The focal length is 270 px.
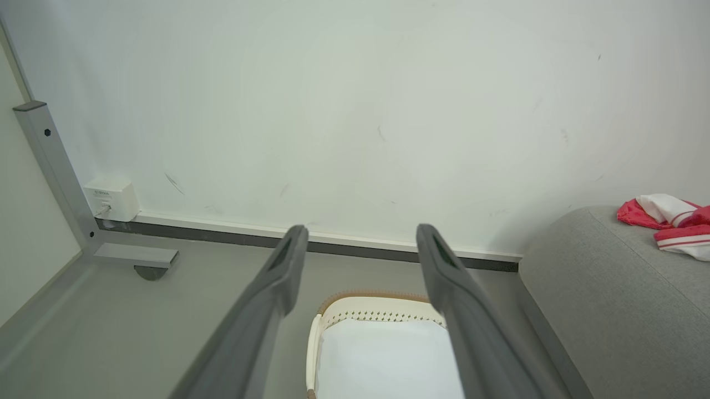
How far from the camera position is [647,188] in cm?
69.3

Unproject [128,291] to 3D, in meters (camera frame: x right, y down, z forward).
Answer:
(-0.504, 0.178, 0.584)

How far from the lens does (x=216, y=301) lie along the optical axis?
1.982 feet

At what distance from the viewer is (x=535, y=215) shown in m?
0.739

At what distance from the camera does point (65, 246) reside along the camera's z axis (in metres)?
0.501

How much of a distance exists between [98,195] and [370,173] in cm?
63.7

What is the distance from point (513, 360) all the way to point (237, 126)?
63.4 centimetres

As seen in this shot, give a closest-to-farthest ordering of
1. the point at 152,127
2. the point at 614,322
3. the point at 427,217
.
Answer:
1. the point at 614,322
2. the point at 152,127
3. the point at 427,217

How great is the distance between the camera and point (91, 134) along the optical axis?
573 mm

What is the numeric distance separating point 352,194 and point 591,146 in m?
0.583

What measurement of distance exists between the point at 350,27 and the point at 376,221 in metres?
0.443

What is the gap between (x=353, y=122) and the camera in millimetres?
582

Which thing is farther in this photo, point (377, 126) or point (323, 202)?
point (323, 202)

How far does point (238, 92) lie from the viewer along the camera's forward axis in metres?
0.541

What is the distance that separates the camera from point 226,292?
2.049 ft

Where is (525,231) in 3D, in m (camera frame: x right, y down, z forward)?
(0.488, 0.057, 0.771)

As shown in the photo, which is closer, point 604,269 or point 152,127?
point 604,269
